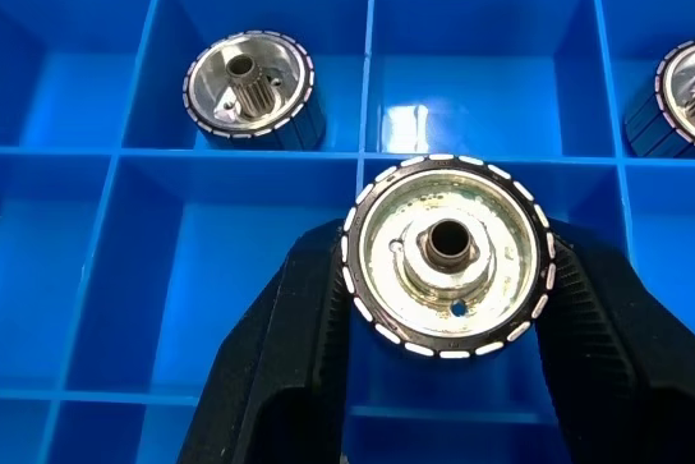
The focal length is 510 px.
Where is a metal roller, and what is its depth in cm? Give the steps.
Position in the image: (447, 244)
Endpoints: (343, 256), (553, 256)
Span in pixels = 553 - 343 = 210 px
Real span ≈ 3.4 cm
Depth = focal length * real span / span in pixels = 510 * 3.4 / 210 = 8.3 cm
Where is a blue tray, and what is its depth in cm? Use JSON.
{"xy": [119, 267], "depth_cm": 11.3}
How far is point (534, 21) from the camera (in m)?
0.142
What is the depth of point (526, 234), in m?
0.086
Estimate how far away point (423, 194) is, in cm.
9.0
